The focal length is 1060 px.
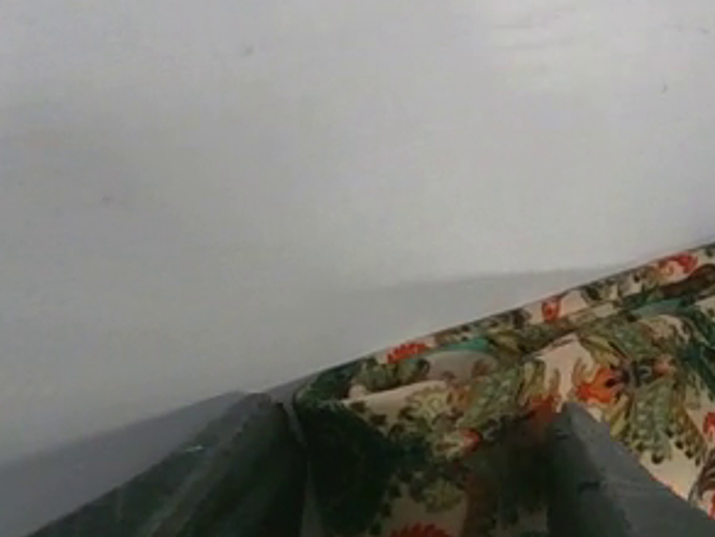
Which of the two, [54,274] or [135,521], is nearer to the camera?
[135,521]

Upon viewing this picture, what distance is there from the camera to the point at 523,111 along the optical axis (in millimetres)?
178

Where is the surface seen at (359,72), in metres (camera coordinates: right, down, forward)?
(0.001, -0.029, 0.161)

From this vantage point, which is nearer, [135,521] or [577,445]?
[135,521]

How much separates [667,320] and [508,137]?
4.2cm

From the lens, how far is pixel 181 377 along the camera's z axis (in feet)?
0.481

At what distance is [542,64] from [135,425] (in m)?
0.091

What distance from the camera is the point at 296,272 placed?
0.511ft

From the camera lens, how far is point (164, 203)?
0.475 ft

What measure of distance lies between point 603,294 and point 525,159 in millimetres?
28

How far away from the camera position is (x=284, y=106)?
15.4cm

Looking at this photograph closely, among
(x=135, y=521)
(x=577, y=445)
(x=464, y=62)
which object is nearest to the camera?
(x=135, y=521)

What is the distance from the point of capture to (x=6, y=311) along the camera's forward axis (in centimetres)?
13.4

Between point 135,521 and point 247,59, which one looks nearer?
point 135,521

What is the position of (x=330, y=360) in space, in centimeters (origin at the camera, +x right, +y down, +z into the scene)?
(-0.4, 1.4, 15.9)

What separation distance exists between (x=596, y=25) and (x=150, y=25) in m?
0.083

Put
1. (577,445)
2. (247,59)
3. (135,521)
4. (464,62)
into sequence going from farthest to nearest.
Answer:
1. (464,62)
2. (247,59)
3. (577,445)
4. (135,521)

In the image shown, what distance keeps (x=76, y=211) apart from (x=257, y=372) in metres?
0.034

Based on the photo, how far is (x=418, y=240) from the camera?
167mm

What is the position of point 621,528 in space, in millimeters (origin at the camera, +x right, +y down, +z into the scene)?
(24, 24, 94)

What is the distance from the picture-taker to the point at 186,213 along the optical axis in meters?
0.146

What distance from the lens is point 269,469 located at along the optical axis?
0.452 feet

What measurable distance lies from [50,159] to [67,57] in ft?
0.043
